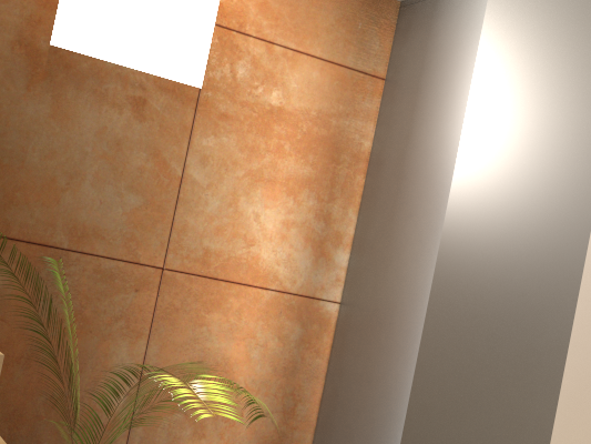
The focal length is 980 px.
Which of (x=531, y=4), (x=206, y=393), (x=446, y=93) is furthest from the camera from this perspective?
(x=446, y=93)

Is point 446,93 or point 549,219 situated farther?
point 446,93

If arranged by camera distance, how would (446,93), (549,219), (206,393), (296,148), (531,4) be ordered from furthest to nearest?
(296,148) > (446,93) > (206,393) > (531,4) > (549,219)

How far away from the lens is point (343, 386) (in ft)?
13.1

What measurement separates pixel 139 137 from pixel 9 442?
4.00 ft

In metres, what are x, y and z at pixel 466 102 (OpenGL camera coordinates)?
(0.63, 0.44, -3.66)

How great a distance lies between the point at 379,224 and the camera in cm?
401

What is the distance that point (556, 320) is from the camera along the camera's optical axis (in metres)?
2.95

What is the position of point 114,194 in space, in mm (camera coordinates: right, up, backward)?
(-679, 102, -3693)

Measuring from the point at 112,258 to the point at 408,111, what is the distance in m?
1.32

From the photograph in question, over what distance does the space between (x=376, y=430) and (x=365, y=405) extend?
129 millimetres

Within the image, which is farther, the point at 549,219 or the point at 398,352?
the point at 398,352

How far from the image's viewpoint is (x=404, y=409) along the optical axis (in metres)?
3.60

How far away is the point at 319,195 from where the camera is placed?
4095mm

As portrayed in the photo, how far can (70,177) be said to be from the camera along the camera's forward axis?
3.61 metres

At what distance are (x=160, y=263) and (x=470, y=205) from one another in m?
1.23

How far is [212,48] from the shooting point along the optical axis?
3852 millimetres

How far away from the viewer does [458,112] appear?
12.1 feet

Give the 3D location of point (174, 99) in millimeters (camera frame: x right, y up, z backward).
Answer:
(-464, 470, -3789)

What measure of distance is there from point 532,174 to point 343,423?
1.37m

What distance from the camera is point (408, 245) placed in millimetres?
3792

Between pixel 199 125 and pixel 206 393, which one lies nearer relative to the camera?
pixel 206 393

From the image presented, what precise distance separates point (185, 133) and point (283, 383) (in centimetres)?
110
